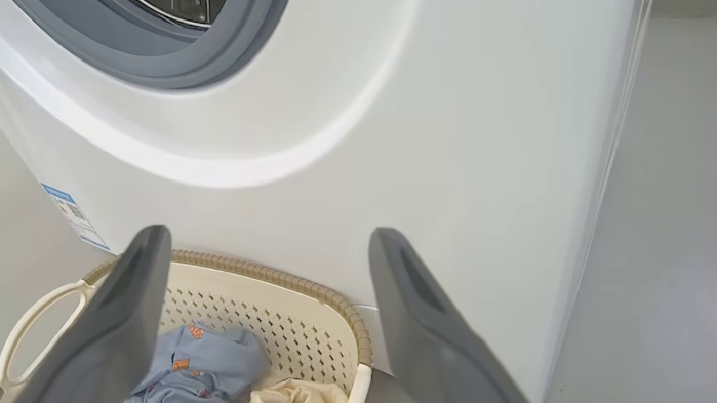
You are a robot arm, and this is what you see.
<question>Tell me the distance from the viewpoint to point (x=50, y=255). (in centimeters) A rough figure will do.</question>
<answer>Around 67 cm</answer>
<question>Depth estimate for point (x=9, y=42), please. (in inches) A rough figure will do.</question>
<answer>Around 16 in</answer>
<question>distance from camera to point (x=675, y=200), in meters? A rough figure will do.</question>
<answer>Around 0.63 m</answer>
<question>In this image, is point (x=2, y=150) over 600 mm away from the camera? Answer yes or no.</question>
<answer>Yes</answer>
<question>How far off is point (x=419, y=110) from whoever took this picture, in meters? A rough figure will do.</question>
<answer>Around 0.26 m</answer>
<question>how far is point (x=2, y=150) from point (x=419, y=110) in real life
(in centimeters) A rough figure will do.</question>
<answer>Around 102 cm</answer>
